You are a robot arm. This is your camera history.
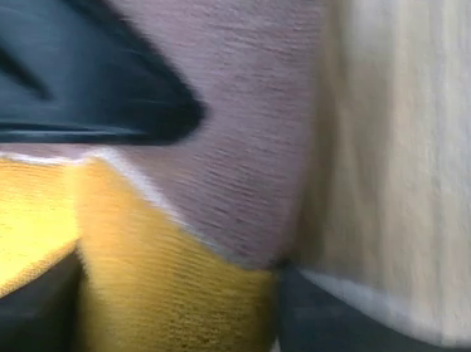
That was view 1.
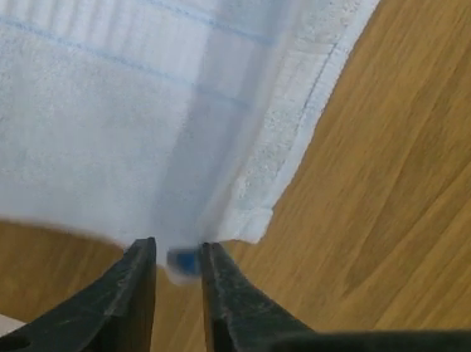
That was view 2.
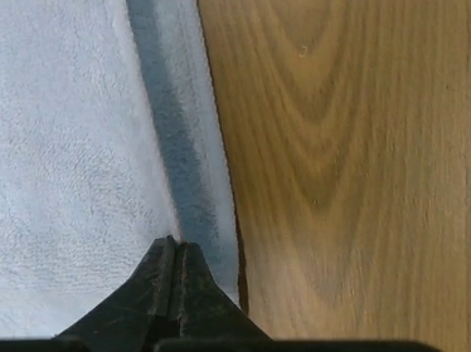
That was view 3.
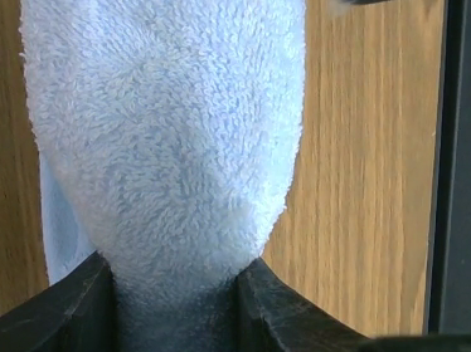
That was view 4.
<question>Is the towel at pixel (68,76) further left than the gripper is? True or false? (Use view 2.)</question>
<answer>True</answer>
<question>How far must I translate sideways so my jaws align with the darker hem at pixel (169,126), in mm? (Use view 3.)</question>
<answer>Estimate: 3 millimetres left.</answer>
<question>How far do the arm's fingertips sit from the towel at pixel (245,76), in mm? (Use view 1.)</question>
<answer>The fingertips are 60 millimetres from the towel at pixel (245,76).</answer>
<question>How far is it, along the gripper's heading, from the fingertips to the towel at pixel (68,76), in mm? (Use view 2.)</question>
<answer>56 millimetres ahead.</answer>
